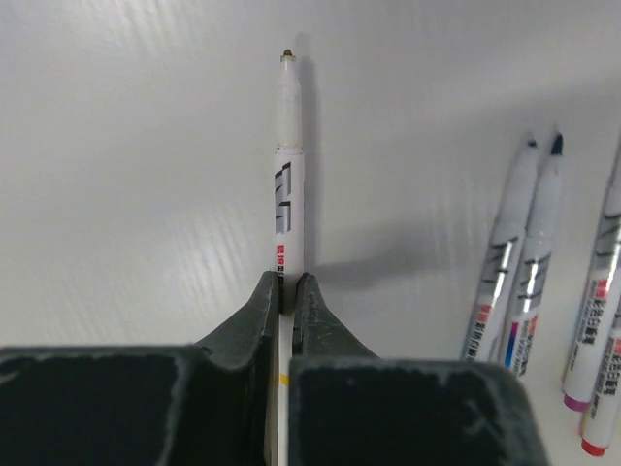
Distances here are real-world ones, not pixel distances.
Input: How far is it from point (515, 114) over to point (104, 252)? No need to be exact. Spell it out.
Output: Sixteen centimetres
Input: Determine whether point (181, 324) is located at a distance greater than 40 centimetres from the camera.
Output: No
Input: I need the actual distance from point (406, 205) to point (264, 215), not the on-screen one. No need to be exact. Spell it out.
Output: Five centimetres
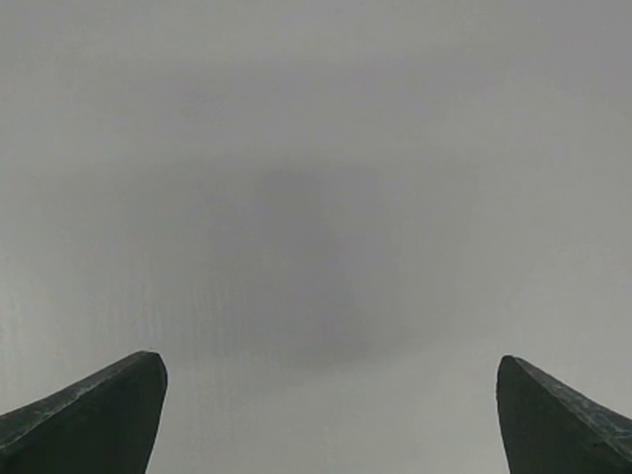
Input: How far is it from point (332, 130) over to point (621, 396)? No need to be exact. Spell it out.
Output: Twenty-three centimetres
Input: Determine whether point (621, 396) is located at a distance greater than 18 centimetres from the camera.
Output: Yes
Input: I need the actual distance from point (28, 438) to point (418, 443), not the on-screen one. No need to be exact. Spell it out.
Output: Twenty-five centimetres
